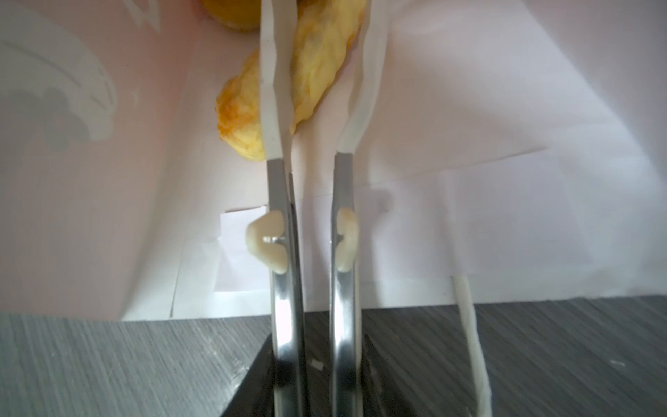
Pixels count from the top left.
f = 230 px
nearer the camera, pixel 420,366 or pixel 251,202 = pixel 420,366
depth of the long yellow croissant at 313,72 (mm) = 115
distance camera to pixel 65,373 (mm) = 127
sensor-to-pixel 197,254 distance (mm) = 131
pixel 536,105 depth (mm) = 98
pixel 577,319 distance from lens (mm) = 94
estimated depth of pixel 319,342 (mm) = 108
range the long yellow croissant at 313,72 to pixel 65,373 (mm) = 200
